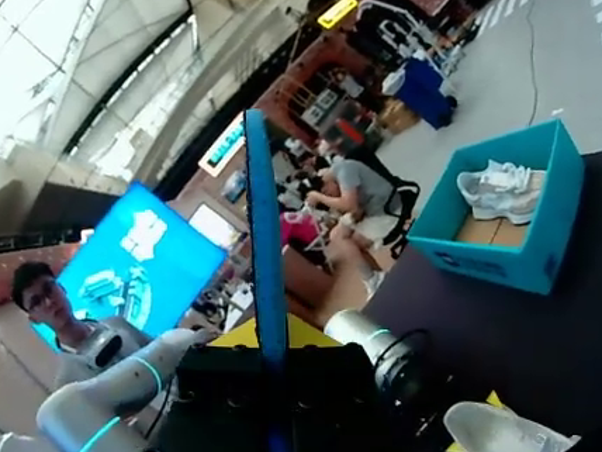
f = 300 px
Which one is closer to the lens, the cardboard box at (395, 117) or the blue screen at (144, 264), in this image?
blue screen
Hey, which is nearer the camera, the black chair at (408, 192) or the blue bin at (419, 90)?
black chair
